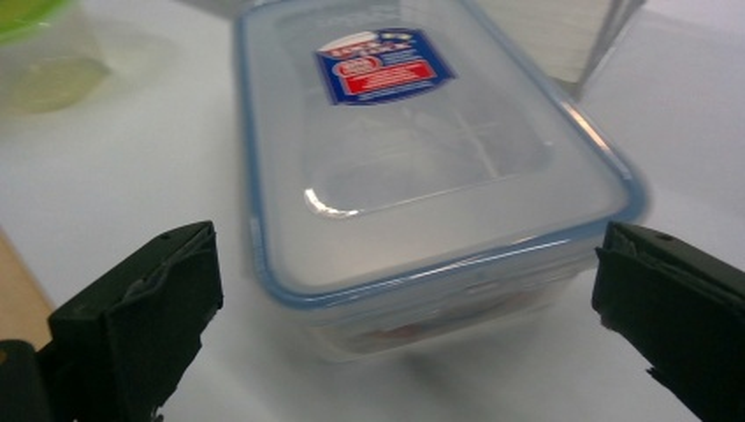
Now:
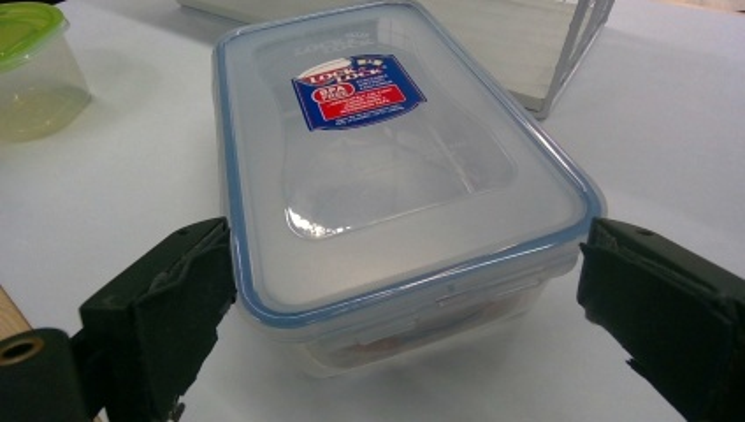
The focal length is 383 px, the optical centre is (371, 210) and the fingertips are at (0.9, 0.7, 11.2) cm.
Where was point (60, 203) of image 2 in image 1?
[76, 175]
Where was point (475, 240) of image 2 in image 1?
[500, 227]
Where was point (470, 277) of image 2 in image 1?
[492, 267]
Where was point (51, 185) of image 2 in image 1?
[67, 157]
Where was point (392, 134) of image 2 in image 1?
[413, 114]
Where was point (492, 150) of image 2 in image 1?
[525, 132]
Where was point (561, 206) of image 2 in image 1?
[600, 194]
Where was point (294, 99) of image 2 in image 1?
[315, 72]
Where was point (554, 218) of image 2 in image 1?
[591, 206]
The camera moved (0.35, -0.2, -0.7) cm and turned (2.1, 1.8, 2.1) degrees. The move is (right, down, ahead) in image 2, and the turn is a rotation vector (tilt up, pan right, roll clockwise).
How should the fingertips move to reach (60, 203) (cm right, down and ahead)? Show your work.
Match in image 1: (76, 175)
Lens distortion: small
Without the rotation = (76, 175) rotated by (-2.1, -1.8, -2.1) degrees = (56, 200)
Parallax in x = 56 − 60 = -4 px, too small to triangulate
Estimated depth ≈ 23.7 cm
Right of the camera ≈ -19.5 cm
Down from the camera ≈ -0.5 cm
From the fingertips = (right, down, depth) − fingertips = (-19.5, -0.5, 23.7) − (0.9, 0.7, 11.2) = (-20.4, -1.2, 12.5) cm
Between the fingers? no
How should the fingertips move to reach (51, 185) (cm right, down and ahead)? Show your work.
Match in image 1: (67, 157)
Lens distortion: small
Without the rotation = (67, 157) rotated by (-2.1, -1.8, -2.1) degrees = (47, 182)
Parallax in x = 47 − 51 = -4 px, too small to triangulate
Estimated depth ≈ 24.7 cm
Right of the camera ≈ -20.9 cm
Down from the camera ≈ -1.6 cm
From the fingertips = (right, down, depth) − fingertips = (-20.9, -1.6, 24.7) − (0.9, 0.7, 11.2) = (-21.8, -2.3, 13.5) cm
Between the fingers? no
